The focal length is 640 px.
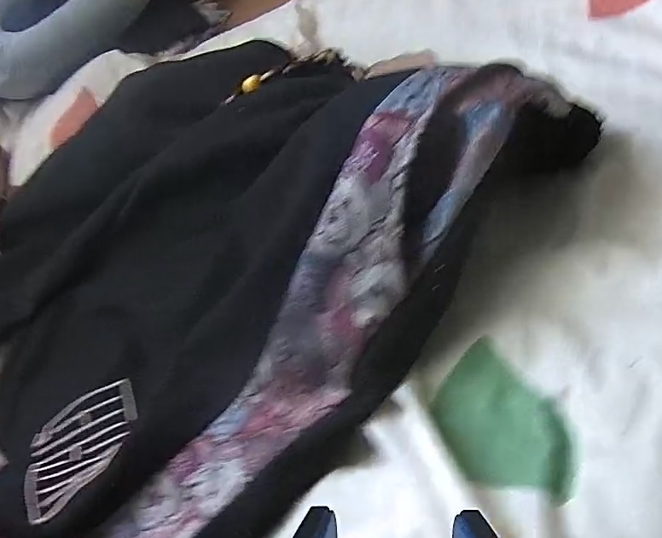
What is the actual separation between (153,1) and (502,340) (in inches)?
27.86

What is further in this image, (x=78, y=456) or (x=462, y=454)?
(x=78, y=456)

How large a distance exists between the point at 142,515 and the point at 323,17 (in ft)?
1.399

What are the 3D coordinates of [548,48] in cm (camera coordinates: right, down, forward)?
(12.8, -13.9, 35.7)

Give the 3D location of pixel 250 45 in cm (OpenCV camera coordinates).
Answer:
(-6.8, -18.3, 49.3)

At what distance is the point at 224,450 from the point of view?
1.007ft

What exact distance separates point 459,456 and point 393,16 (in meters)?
0.368

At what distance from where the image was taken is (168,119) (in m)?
0.508

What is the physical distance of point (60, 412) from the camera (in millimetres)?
408

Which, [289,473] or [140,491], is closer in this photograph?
[289,473]

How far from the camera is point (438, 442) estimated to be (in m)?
0.242

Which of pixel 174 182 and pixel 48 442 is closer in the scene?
pixel 48 442

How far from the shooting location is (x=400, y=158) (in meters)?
0.285

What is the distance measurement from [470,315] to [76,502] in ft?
0.811

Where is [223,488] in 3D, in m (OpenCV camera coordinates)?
(-0.053, 0.103, 0.288)

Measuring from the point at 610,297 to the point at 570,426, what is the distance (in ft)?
0.188

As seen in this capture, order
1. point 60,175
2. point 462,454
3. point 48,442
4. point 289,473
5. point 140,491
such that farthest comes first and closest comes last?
point 60,175 > point 48,442 > point 140,491 > point 289,473 > point 462,454

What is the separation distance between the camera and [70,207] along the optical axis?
1.652 ft

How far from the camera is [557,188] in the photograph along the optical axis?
0.948 feet

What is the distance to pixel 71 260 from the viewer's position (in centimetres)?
49.1

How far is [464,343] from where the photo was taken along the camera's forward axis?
0.267m

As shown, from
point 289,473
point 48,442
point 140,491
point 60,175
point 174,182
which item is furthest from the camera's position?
point 60,175

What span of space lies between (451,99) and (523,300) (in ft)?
0.321
